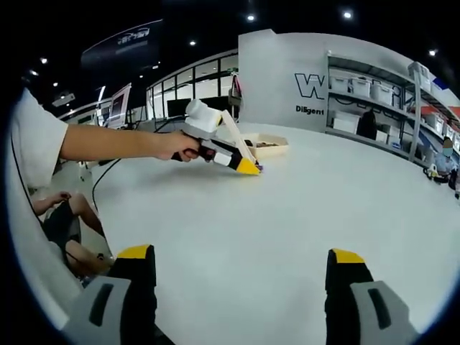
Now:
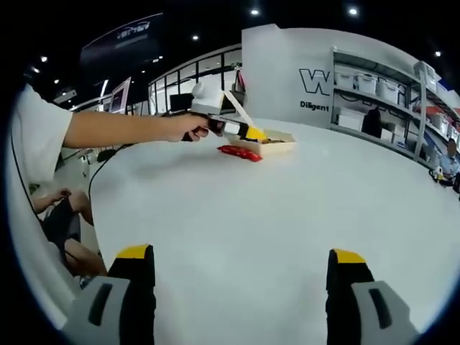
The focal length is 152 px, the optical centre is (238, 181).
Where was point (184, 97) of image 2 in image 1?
[181, 102]
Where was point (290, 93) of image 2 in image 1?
[286, 97]
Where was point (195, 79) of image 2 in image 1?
[192, 84]
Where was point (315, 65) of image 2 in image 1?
[310, 69]
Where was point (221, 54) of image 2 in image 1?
[217, 59]
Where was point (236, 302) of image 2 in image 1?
[235, 281]
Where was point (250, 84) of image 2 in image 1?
[246, 89]
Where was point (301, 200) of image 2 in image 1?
[292, 196]
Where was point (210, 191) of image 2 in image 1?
[210, 190]
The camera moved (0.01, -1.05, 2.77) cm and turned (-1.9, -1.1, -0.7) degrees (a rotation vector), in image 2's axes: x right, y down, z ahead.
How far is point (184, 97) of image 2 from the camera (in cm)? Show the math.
Match in image 1: (181, 102)
Lens distortion: too large to triangulate
Depth by eye ~ 239.0 cm
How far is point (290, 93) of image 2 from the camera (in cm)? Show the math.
Match in image 1: (286, 97)
Lens distortion: too large to triangulate
Depth by eye ~ 225.0 cm
